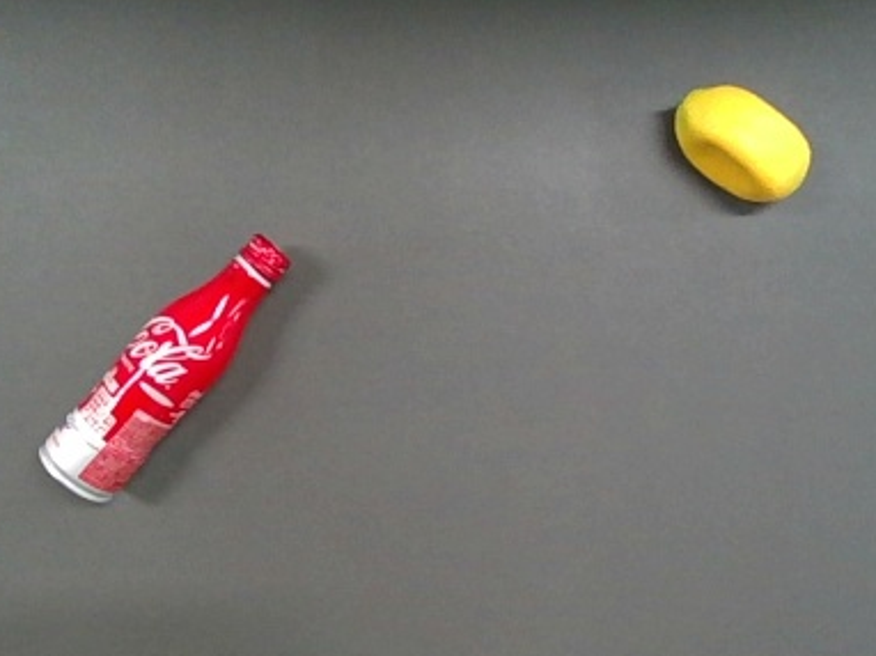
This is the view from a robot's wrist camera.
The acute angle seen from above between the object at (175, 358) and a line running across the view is 47°.
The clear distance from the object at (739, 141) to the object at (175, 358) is 24 cm.
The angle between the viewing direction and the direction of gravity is 2°.
